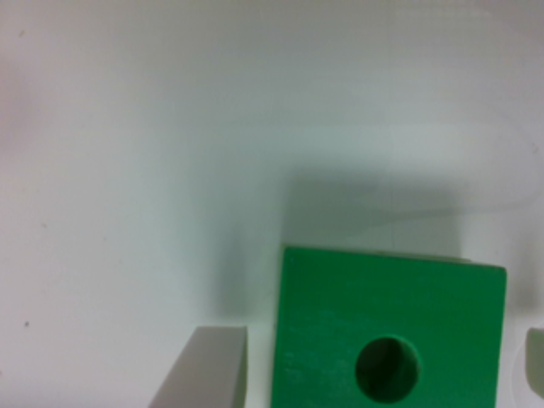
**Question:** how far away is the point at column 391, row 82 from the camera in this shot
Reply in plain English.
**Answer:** The point at column 391, row 82 has a depth from the camera of 6.7 in.

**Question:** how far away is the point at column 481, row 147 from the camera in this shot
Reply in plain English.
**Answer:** The point at column 481, row 147 has a depth from the camera of 6.8 in.

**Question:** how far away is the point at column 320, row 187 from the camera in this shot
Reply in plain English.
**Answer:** The point at column 320, row 187 has a depth from the camera of 6.7 in.

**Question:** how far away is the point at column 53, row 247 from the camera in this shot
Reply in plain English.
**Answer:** The point at column 53, row 247 has a depth from the camera of 6.6 in.

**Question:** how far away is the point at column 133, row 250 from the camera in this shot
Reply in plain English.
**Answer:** The point at column 133, row 250 has a depth from the camera of 6.6 in.

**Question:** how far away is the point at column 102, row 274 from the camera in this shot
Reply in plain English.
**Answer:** The point at column 102, row 274 has a depth from the camera of 6.6 in.

